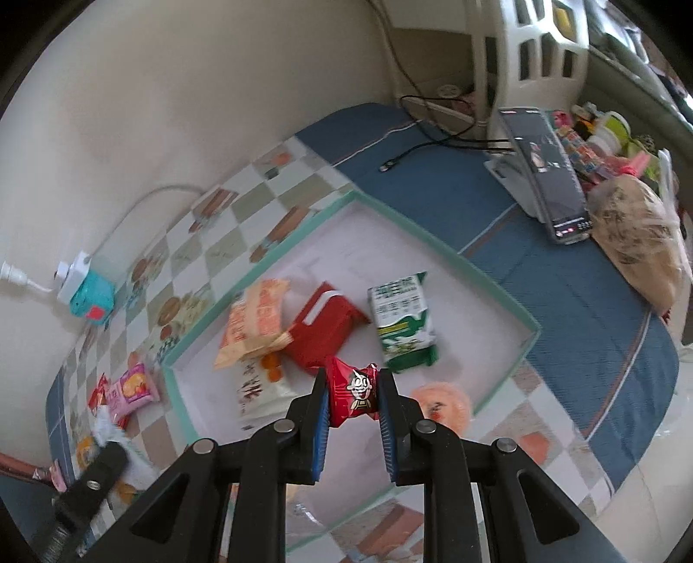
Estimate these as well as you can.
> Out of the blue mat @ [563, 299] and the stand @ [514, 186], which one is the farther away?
The stand, I'd say.
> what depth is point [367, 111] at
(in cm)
39.8 centimeters from the camera.
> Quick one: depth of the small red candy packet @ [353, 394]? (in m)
Around 0.102 meters.
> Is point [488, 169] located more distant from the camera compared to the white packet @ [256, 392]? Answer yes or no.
Yes.
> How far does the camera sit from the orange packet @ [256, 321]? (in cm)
Approximately 19.1 centimeters.
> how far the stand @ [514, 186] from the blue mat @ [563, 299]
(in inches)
Somewhere around 5.9 inches.
